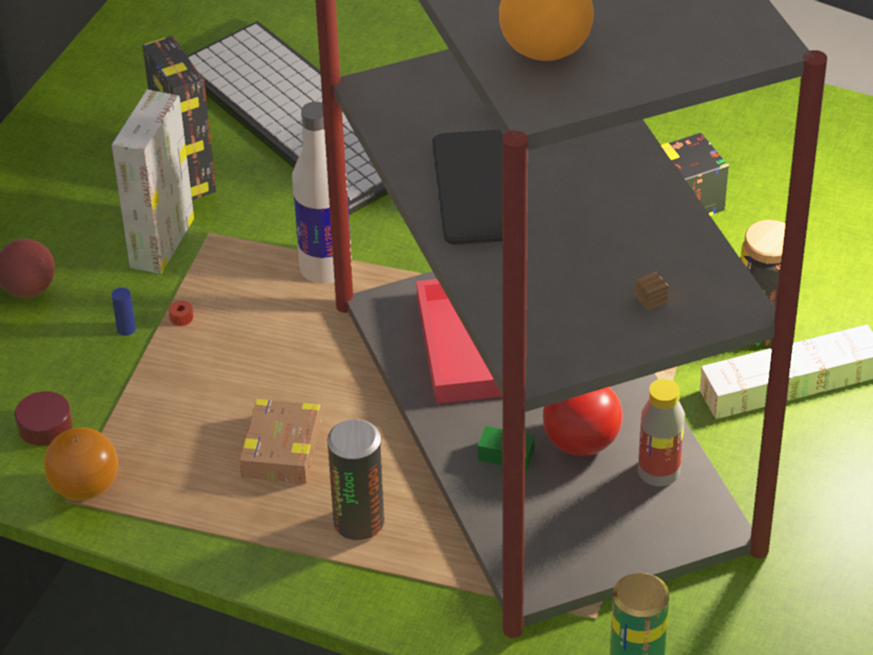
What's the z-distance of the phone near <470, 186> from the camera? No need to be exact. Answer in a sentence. From the lens, the phone near <470, 186> is about 2.4 metres away.
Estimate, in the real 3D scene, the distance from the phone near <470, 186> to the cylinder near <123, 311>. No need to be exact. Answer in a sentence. Between the phone near <470, 186> and the cylinder near <123, 311>, the distance is 0.5 metres.
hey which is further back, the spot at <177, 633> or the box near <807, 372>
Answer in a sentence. Of the spot at <177, 633> and the box near <807, 372>, the more distant from the viewpoint is the spot at <177, 633>.
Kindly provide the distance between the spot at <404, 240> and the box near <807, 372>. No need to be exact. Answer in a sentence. The distance from the spot at <404, 240> to the box near <807, 372> is 0.5 metres.
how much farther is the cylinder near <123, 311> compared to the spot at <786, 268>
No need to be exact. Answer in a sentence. Subtracting the depth of the spot at <786, 268> from that of the cylinder near <123, 311> gives 0.5 metres.
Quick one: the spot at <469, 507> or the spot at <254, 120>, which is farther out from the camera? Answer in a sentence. Of the two, the spot at <254, 120> and the spot at <469, 507>, the farther is the spot at <254, 120>.
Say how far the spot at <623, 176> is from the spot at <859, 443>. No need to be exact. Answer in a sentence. From the spot at <623, 176> to the spot at <859, 443> it is 0.4 metres.
